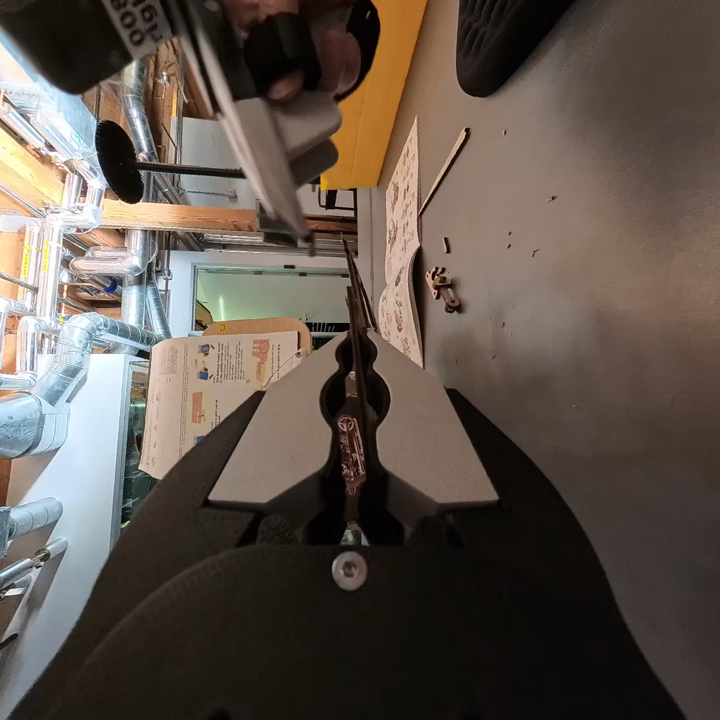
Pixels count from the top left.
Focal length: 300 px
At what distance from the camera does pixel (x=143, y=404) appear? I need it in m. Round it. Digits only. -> 3.65
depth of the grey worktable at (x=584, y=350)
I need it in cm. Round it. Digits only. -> 14
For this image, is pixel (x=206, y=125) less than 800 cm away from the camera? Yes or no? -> yes
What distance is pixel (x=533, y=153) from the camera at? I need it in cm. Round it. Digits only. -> 17
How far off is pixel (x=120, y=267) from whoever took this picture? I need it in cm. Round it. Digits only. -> 294
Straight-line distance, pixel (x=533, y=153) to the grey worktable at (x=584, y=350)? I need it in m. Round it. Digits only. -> 0.11
